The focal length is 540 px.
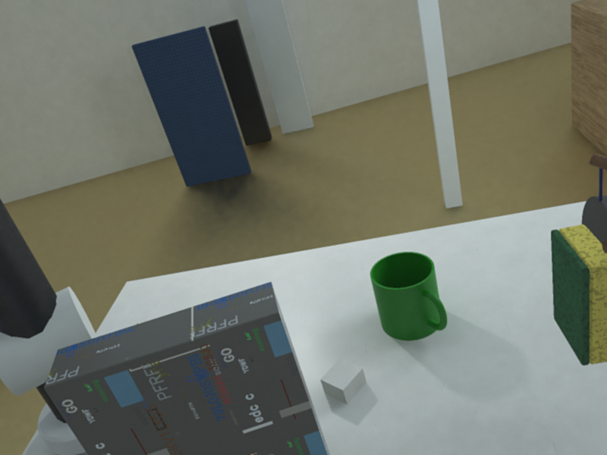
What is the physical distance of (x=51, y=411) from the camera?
0.770 metres

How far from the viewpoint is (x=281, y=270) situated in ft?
3.315

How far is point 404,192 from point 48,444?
211.1cm

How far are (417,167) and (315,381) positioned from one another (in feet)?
7.285

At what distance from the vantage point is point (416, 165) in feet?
9.339

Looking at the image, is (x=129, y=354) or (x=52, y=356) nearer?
(x=129, y=354)

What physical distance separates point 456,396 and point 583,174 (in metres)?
2.025

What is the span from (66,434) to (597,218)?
27.85 inches

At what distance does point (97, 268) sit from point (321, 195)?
1205mm

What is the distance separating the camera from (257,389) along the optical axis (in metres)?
0.485

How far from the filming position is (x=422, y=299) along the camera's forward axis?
2.402ft

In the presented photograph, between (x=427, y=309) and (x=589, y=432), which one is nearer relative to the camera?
(x=589, y=432)

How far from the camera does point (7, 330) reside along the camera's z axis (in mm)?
660

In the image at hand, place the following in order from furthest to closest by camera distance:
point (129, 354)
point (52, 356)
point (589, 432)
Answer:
point (52, 356)
point (589, 432)
point (129, 354)

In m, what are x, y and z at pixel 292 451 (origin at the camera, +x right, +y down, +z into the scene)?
(-0.011, 0.221, 0.528)

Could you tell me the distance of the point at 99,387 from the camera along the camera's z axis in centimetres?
45.2

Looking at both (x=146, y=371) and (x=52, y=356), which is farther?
(x=52, y=356)

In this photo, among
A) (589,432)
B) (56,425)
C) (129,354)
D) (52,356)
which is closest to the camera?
(129,354)

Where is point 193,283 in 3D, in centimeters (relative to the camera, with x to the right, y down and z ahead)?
(-21.6, 10.9, 105.0)

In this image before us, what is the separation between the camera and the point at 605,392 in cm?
61.4

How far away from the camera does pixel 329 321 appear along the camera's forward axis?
2.771 ft

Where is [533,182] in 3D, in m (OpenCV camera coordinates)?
(1.025, -0.202, 2.396)

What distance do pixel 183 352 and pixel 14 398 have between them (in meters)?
1.875
